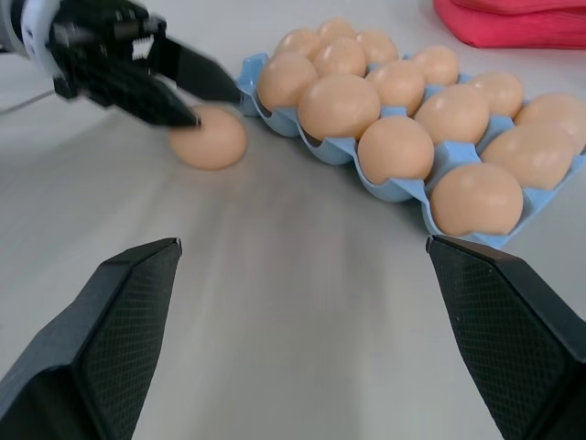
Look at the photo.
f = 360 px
The egg at (341,104) is approximately 2.0 in in width.
